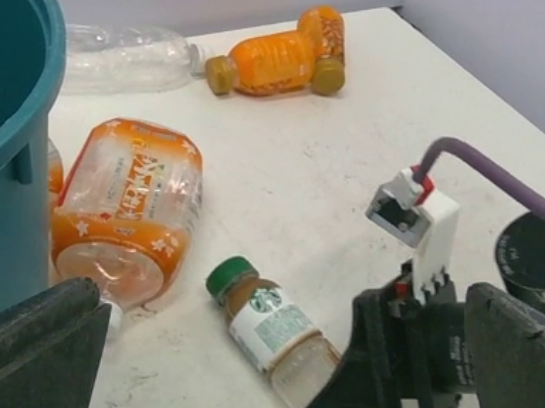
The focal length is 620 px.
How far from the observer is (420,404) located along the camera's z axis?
359 millimetres

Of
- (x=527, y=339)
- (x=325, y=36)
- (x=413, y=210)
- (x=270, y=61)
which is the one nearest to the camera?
(x=527, y=339)

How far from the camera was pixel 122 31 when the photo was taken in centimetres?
70.4

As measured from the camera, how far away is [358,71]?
0.81 metres

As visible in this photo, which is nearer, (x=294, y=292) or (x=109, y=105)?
(x=294, y=292)

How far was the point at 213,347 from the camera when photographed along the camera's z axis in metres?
0.48

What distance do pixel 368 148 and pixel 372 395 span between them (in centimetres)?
38.0

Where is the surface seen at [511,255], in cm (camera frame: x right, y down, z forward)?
(11.7, 2.5, 29.3)

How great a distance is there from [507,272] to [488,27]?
2.267 ft

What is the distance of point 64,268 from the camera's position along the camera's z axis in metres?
0.46

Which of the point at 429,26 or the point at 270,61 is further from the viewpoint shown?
the point at 429,26

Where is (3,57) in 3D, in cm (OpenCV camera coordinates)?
(-13.8, -7.6, 32.5)

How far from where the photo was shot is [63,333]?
0.410 feet

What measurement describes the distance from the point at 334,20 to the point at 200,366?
1.567 feet

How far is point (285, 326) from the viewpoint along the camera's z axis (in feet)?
1.45

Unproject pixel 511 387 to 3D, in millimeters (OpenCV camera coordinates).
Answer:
(45, 34, 112)

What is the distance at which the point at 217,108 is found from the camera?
0.69 m

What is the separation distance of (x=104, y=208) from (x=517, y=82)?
0.65m

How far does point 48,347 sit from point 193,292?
0.40 m

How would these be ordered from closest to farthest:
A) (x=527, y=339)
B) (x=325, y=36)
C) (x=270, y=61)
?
(x=527, y=339)
(x=270, y=61)
(x=325, y=36)

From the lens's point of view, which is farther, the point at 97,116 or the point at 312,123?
the point at 312,123

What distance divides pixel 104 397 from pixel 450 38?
0.75 meters

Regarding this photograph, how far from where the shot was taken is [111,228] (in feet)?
1.49
